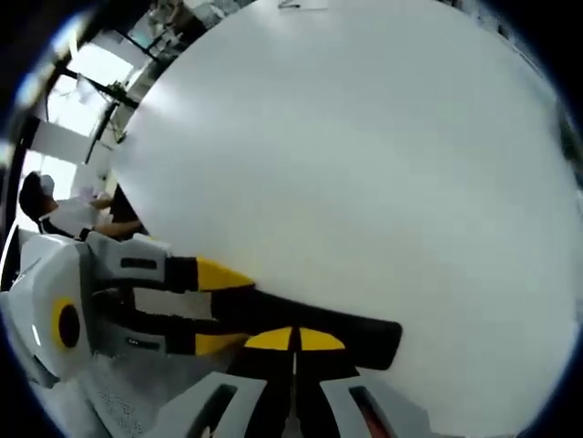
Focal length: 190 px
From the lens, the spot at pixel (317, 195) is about 14.7 cm away.
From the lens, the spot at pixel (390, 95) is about 13.2 cm away.
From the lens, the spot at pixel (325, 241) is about 14.1 cm away.
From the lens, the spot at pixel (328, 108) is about 15.2 cm away.
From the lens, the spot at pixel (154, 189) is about 23.3 cm away.
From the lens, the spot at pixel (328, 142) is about 14.9 cm away.
